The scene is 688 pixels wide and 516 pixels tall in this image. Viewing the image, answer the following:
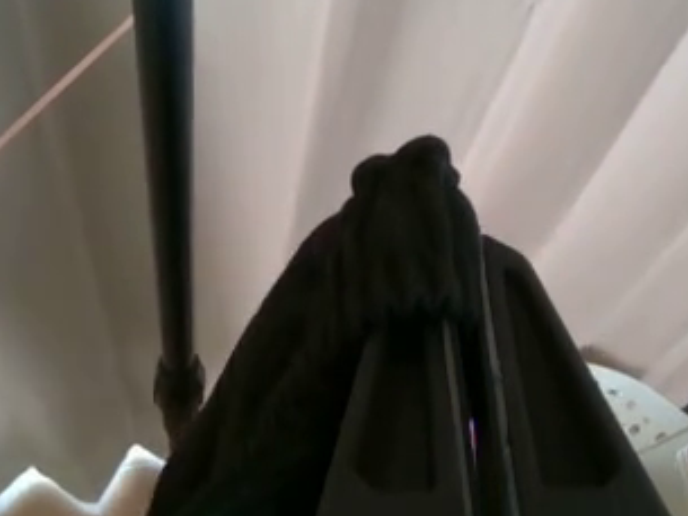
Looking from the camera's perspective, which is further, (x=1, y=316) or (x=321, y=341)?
(x=1, y=316)

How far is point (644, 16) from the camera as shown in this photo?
1.813 feet

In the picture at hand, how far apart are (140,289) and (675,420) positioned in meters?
0.836

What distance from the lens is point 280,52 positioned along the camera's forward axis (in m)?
0.565

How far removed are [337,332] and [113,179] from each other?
1.812 ft

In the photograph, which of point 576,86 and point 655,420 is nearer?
point 576,86

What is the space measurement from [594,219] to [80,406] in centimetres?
70.6

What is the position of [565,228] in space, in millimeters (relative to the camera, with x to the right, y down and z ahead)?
(239, -32, 779)

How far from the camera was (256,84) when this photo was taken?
0.572 m

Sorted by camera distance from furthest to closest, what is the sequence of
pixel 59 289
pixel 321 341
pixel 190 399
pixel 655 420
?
pixel 655 420, pixel 59 289, pixel 190 399, pixel 321 341

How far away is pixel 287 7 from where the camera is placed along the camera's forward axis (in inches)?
20.90

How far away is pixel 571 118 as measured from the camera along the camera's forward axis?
0.642 m

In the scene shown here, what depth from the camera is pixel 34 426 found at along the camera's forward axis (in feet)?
3.373

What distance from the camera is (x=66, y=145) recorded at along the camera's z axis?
0.604 metres

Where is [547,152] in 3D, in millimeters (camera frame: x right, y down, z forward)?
(190, -99, 677)

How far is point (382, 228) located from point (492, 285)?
0.071ft

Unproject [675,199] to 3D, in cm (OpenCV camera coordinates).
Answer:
(36.8, -6.5, 79.0)

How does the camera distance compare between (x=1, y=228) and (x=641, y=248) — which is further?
(x=641, y=248)

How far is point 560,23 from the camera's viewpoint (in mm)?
539

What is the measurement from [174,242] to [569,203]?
0.510 m

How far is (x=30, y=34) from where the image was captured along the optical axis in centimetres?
49.0

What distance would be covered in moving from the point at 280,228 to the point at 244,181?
11.8 cm

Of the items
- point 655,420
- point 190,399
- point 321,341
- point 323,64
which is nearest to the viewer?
point 321,341
